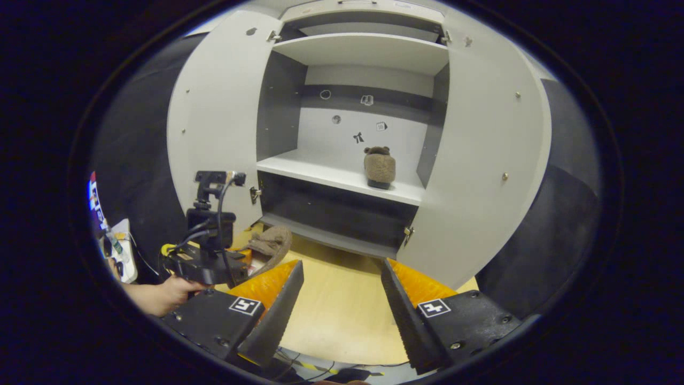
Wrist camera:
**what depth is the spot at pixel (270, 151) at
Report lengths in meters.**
0.518 meters.

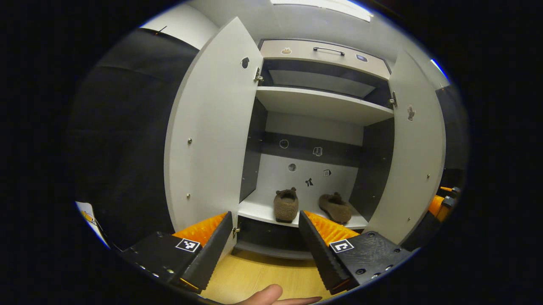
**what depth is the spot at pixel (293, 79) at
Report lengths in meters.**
0.524 meters.

